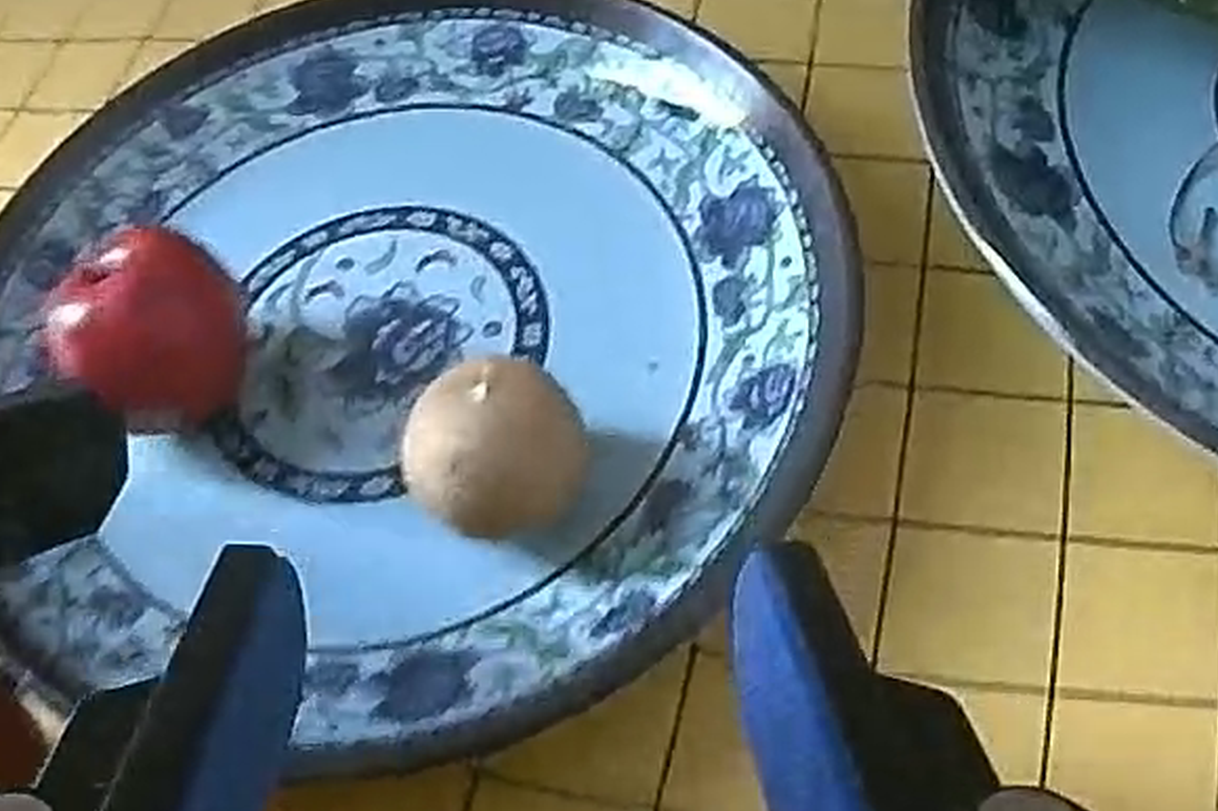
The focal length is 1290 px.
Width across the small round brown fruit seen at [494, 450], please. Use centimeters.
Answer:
2.3
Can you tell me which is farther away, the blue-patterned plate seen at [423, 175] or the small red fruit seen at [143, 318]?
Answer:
blue-patterned plate
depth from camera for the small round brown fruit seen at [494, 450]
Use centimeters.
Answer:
16.0
